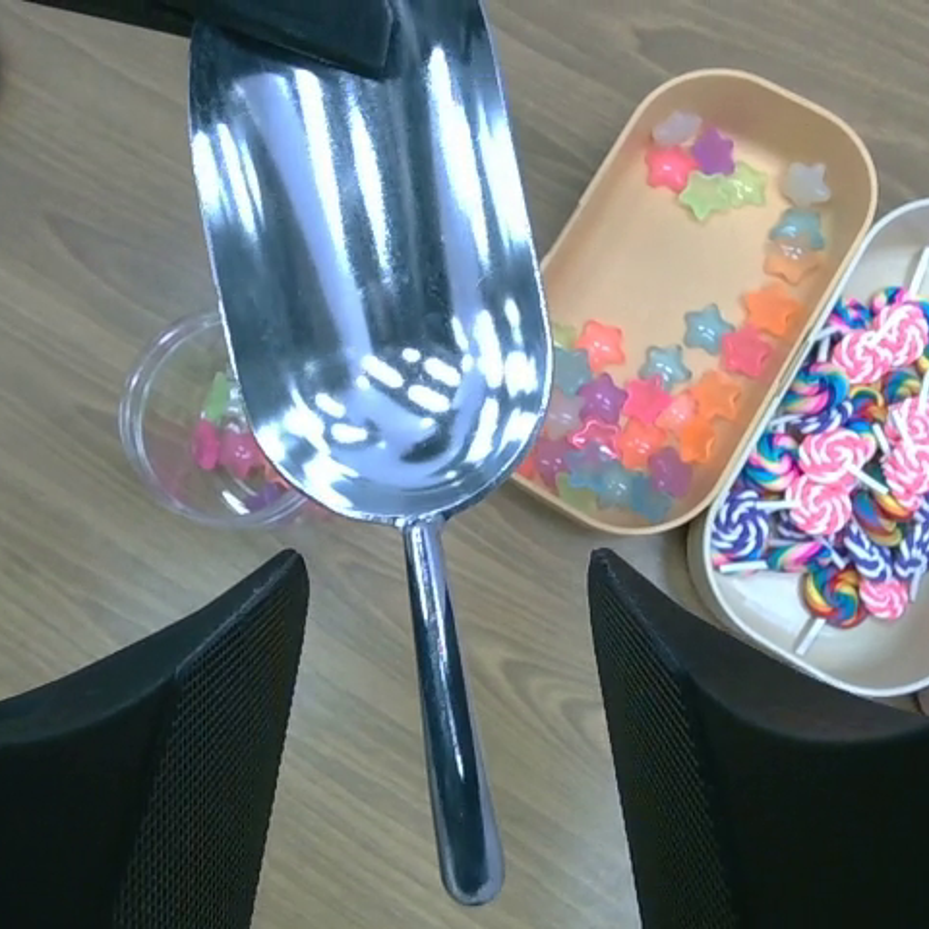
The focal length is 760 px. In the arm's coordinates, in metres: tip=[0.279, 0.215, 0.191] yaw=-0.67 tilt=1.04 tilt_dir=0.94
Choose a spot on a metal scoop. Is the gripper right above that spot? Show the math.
Metal scoop: at (368, 231)
Spot straight below the gripper: (491, 585)
Error right in the image ~ -0.015 m
Error up in the image ~ 0.067 m
Image right, in the arm's axes = (cos(yaw), sin(yaw)) = (cos(-0.67), sin(-0.67)) = (0.784, -0.621)
Image up, in the arm's axes = (-sin(yaw), cos(yaw)) = (0.621, 0.784)
Move = error right * image right + error up * image up = -0.015 * (0.784, -0.621) + 0.067 * (0.621, 0.784) = (0.030, 0.062) m
Goal = tip + move = (0.279, 0.215) + (0.030, 0.062) = (0.309, 0.277) m
Length of the move = sqrt(0.030**2 + 0.062**2) = 0.069 m
Lined up (within 0.02 m)? 0.069 >= 0.02, so no
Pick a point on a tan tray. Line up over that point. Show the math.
Tan tray: at (631, 262)
Spot straight below the gripper: (491, 585)
Error right in the image ~ 0.064 m
Error up in the image ~ 0.139 m
Image right, in the arm's axes = (cos(yaw), sin(yaw)) = (cos(-0.67), sin(-0.67)) = (0.784, -0.621)
Image up, in the arm's axes = (-sin(yaw), cos(yaw)) = (0.621, 0.784)
Move = error right * image right + error up * image up = 0.064 * (0.784, -0.621) + 0.139 * (0.621, 0.784) = (0.136, 0.069) m
Goal = tip + move = (0.279, 0.215) + (0.136, 0.069) = (0.415, 0.284) m
Length of the move = sqrt(0.136**2 + 0.069**2) = 0.153 m
Lined up to begin with (within 0.02 m)? 0.153 >= 0.02, so no
